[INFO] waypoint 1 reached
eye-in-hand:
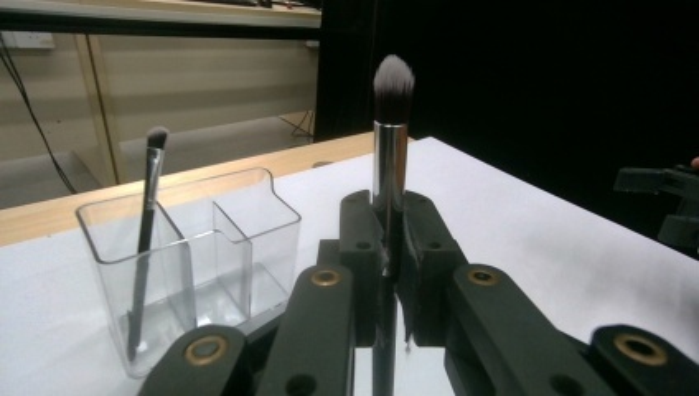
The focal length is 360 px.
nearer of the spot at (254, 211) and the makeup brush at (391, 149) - The makeup brush at (391, 149).
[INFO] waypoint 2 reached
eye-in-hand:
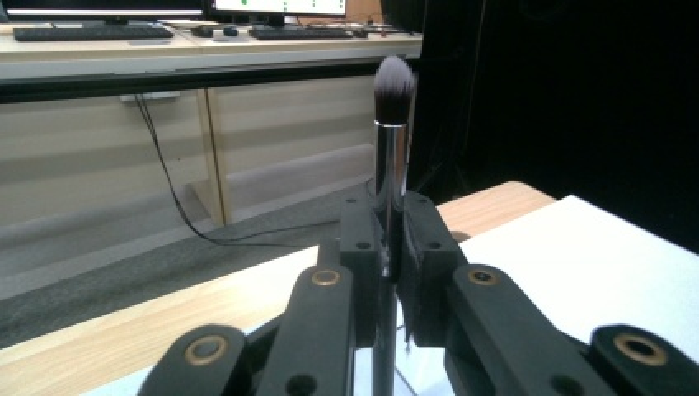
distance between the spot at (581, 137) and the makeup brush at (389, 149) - 120 cm.
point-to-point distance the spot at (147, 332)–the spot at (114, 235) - 130 cm.
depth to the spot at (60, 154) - 107 cm.
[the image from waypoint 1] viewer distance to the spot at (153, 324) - 22 cm.
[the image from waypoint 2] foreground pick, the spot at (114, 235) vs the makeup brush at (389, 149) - The makeup brush at (389, 149).
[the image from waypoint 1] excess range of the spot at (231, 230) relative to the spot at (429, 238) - 18 cm.
